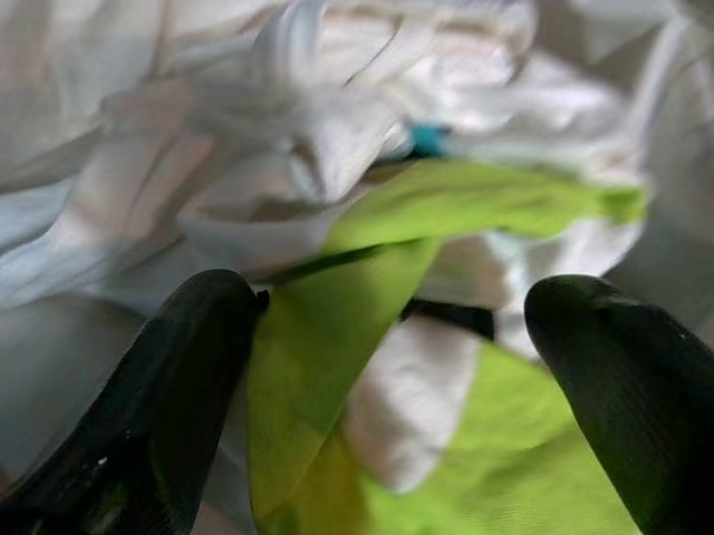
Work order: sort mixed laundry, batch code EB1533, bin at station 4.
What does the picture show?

Two dark gripper fingers reach over a crumpled heap of white and lime-green fabric, with a small bit of teal among it.

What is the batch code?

The batch code is EB1533.

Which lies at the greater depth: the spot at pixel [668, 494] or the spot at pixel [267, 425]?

The spot at pixel [267, 425].

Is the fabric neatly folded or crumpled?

Crumpled

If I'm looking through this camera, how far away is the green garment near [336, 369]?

8.8 centimetres.

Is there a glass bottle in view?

No

